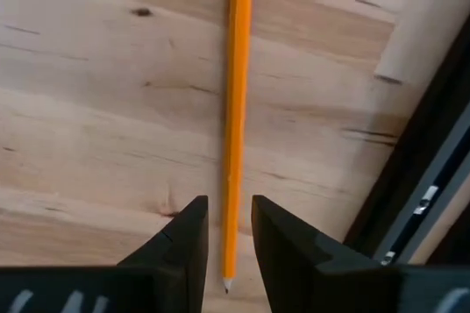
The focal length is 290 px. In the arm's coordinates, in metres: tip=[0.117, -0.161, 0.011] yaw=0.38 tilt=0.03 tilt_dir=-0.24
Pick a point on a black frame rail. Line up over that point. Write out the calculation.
Black frame rail: at (429, 175)
Where the gripper would land: (226, 174)
Gap right in the picture ~ 0.088 m
Gap up in the picture ~ 0.005 m
Picture right, in the arm's axes = (cos(yaw), sin(yaw)) = (cos(0.38), sin(0.38)) = (0.929, 0.371)
Picture up, in the arm's axes = (-sin(yaw), cos(yaw)) = (-0.371, 0.929)
Move = gap right * picture right + gap up * picture up = 0.088 * (0.929, 0.371) + 0.005 * (-0.371, 0.929) = (0.080, 0.037) m
New position = tip + move = (0.117, -0.161) + (0.080, 0.037) = (0.197, -0.124) m
Length of the move = sqrt(0.080**2 + 0.037**2) = 0.088 m
Lined up already (within 0.02 m)? 0.088 >= 0.02, so no
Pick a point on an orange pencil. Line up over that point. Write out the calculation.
Orange pencil: at (232, 131)
Where the gripper would land: (226, 174)
Gap right in the picture ~ 0.002 m
Gap up in the picture ~ 0.022 m
Picture right, in the arm's axes = (cos(yaw), sin(yaw)) = (cos(0.38), sin(0.38)) = (0.929, 0.371)
Picture up, in the arm's axes = (-sin(yaw), cos(yaw)) = (-0.371, 0.929)
Move = gap right * picture right + gap up * picture up = 0.002 * (0.929, 0.371) + 0.022 * (-0.371, 0.929) = (-0.006, 0.021) m
New position = tip + move = (0.117, -0.161) + (-0.006, 0.021) = (0.111, -0.140) m
Length of the move = sqrt((-0.006)**2 + 0.021**2) = 0.022 m
Lined up already (within 0.02 m)? 0.022 >= 0.02, so no
